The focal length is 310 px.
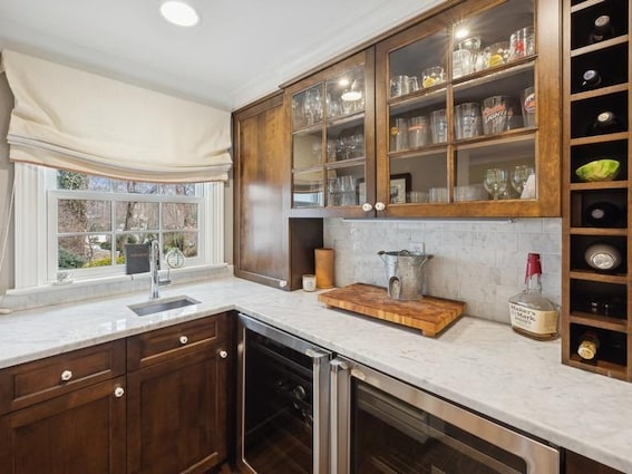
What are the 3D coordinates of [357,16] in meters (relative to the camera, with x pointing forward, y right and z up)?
(1.53, 0.20, 1.08)

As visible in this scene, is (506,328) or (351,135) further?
(351,135)

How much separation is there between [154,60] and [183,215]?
3.42 feet

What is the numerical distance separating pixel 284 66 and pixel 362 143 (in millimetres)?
842

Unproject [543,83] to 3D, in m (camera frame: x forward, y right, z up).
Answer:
(1.06, 0.74, 0.50)

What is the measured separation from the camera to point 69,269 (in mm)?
1817

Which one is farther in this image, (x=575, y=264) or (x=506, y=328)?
(x=506, y=328)

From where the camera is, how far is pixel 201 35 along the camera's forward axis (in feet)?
5.37

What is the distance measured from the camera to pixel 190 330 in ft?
5.08

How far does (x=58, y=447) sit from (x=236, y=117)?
221cm

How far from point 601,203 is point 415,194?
0.61m

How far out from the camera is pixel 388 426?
1124 mm

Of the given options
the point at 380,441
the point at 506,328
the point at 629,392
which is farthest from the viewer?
the point at 506,328

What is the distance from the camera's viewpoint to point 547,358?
43.8 inches

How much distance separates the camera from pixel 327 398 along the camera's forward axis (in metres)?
1.23

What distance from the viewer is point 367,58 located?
5.01 feet

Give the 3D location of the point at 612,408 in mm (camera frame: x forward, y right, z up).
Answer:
(839, 758, -441)

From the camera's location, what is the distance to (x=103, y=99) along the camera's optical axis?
5.91 ft

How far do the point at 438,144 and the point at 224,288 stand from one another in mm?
1580

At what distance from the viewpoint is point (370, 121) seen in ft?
4.97

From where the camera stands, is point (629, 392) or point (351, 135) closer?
point (629, 392)

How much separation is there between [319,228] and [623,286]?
60.3 inches

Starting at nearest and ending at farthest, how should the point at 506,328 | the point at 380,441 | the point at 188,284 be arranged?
1. the point at 380,441
2. the point at 506,328
3. the point at 188,284
